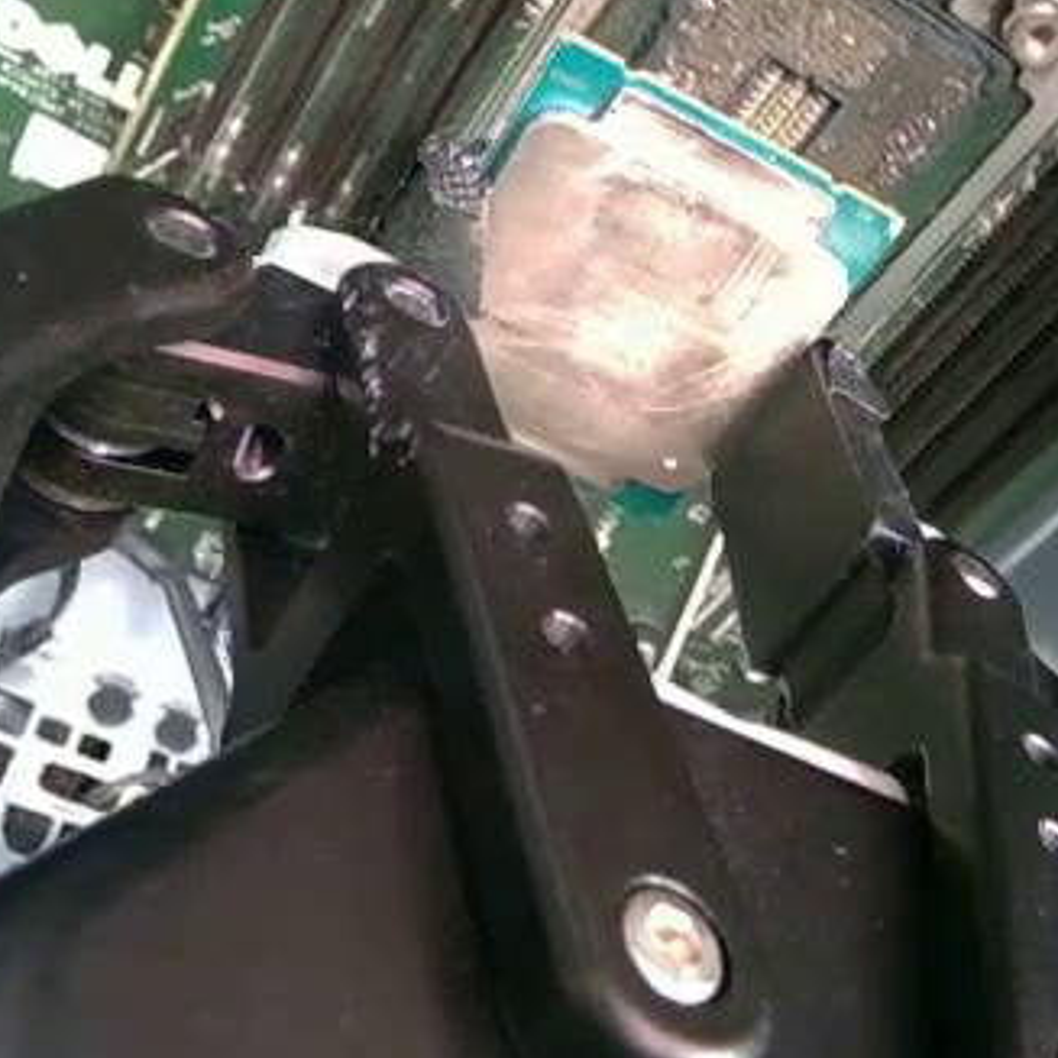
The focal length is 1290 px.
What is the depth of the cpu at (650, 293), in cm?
15.4
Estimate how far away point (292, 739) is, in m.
0.07
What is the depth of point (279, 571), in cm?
10.9
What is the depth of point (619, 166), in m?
0.14
